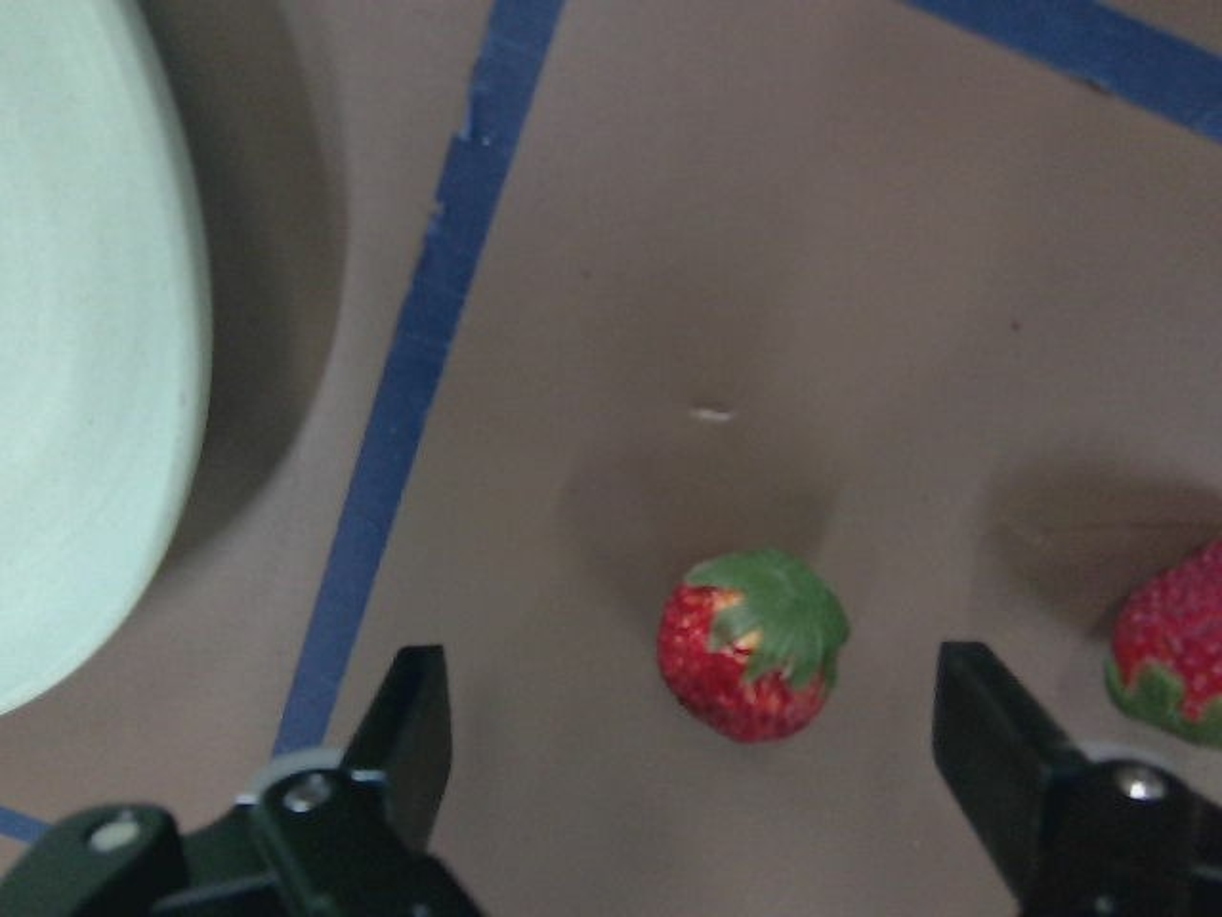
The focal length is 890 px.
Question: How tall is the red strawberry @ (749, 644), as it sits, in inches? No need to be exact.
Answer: 1 inch

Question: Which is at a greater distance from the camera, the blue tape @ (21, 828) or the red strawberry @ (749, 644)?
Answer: The blue tape

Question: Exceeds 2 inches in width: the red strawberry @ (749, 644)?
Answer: No

